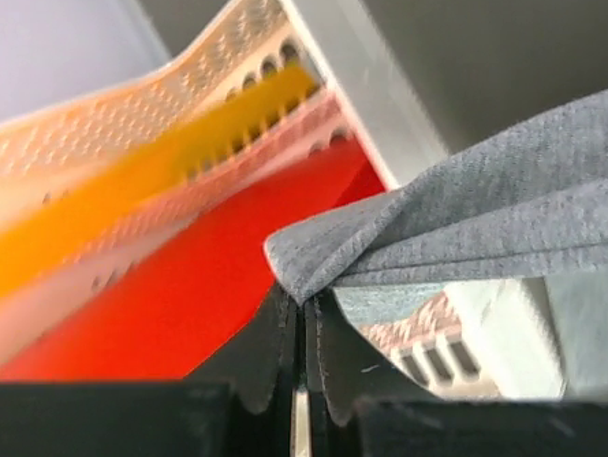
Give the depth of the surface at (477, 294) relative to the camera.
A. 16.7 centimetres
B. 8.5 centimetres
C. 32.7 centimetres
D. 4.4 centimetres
C
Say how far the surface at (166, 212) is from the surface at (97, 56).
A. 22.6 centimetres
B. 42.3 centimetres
A
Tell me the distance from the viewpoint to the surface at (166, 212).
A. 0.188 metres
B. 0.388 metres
B
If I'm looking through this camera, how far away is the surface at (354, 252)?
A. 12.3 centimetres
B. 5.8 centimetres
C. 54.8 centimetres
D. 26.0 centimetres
A
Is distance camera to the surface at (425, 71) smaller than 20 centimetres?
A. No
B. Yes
A
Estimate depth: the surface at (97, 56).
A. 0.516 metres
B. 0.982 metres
A
